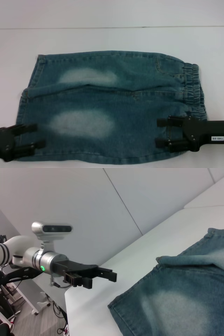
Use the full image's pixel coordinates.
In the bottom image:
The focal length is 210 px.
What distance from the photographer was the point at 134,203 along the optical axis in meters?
0.888

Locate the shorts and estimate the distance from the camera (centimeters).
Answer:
[182, 298], 40.0 centimeters

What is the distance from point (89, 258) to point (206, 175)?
0.624m

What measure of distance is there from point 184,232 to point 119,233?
12.03 inches

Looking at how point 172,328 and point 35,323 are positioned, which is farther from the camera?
point 35,323

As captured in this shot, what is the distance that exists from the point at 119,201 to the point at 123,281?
384 mm

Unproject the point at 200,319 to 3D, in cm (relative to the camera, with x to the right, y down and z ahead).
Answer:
(13.4, 10.3, 33.3)

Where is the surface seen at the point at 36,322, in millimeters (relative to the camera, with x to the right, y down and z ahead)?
(-876, 799, 2428)

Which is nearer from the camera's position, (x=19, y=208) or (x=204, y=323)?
(x=204, y=323)

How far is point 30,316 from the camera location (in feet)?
9.008

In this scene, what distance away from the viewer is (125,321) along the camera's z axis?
17.25 inches

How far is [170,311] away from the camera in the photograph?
38.5cm

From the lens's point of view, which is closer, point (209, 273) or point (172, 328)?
point (172, 328)

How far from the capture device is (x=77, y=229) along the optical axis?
2.803 feet

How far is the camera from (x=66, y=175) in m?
0.794

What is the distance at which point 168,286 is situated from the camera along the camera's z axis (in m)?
0.458

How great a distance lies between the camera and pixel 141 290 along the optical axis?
0.502 m

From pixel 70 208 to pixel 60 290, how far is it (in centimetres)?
62.0
